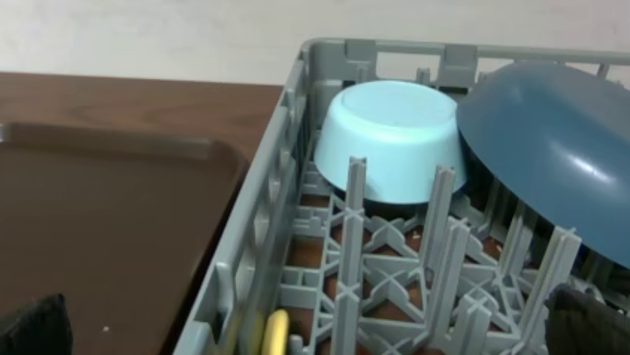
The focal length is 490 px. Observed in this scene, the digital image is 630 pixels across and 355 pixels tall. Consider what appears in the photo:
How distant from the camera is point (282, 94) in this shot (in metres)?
0.35

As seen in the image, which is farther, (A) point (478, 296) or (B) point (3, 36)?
(B) point (3, 36)

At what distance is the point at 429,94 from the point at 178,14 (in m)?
0.36

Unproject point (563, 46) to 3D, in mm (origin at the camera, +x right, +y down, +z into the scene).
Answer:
(291, -153, 568)

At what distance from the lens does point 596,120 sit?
28.9cm

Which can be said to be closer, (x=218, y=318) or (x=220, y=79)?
(x=218, y=318)

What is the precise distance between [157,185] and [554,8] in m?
0.47

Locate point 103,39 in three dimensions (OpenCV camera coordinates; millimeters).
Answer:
(-272, -178, 607)

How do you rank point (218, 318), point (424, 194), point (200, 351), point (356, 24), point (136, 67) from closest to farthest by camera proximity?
point (200, 351), point (218, 318), point (424, 194), point (356, 24), point (136, 67)

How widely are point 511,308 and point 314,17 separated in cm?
39.7

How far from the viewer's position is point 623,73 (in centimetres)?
47.3

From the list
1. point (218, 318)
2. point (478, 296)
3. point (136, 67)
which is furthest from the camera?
point (136, 67)

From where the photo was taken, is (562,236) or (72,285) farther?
(72,285)

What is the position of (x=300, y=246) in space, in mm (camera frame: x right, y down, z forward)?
(-11, 50, 356)

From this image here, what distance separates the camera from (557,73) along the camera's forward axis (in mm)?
346

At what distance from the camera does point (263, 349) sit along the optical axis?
10.08 inches

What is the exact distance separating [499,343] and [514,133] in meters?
0.12

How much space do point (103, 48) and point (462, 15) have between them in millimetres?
450

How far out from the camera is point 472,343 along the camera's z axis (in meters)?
0.21

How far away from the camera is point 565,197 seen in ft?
0.87

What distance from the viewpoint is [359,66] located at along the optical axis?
47.7 centimetres

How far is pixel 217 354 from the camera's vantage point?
0.632 feet

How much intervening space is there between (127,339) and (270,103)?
0.34m
